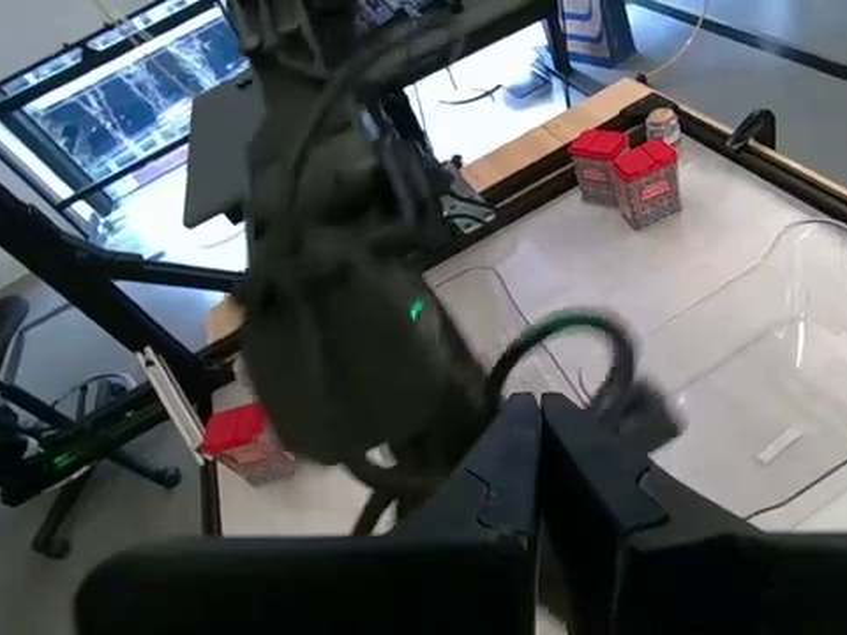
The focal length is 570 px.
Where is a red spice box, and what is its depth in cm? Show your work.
Pixel: (597, 147)
Edges: (588, 202), (601, 131)
Apparent size = √((601 − 588)² + (202 − 131)²) = 72 px
Physical size ≈ 9.0 cm
Depth = focal length × physical size / apparent size = 570 × 9.0 / 72 = 71.2 cm
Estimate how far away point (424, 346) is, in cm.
18.6
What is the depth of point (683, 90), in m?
2.409
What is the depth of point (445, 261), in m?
0.772
